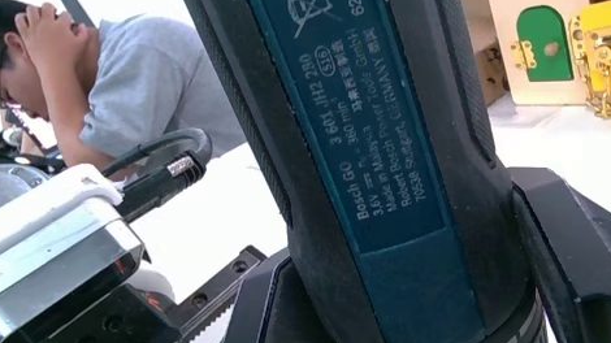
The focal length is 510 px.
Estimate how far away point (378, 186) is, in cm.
6.4
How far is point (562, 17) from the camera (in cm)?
41.5
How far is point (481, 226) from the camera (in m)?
0.07
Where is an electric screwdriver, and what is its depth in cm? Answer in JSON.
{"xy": [332, 29], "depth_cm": 5.8}
